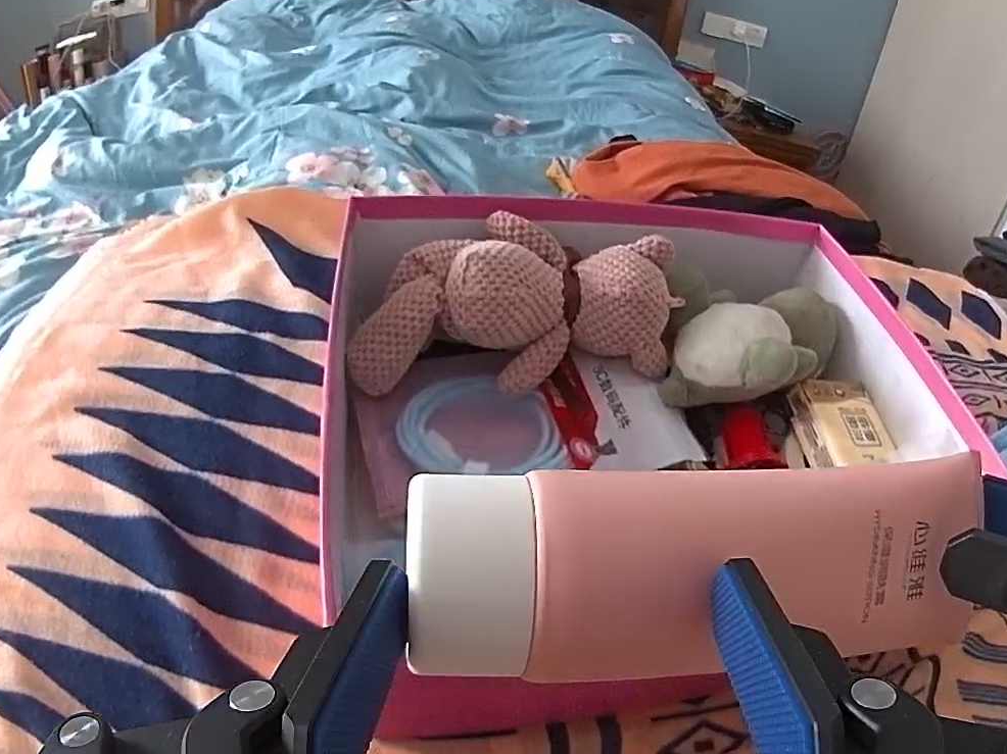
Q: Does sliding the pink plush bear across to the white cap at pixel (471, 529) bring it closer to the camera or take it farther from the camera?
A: Closer
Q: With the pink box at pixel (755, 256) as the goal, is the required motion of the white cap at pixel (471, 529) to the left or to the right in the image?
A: Right
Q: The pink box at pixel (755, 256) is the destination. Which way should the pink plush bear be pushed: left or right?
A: Right
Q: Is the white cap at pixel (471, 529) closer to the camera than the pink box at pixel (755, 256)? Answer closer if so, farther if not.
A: Closer
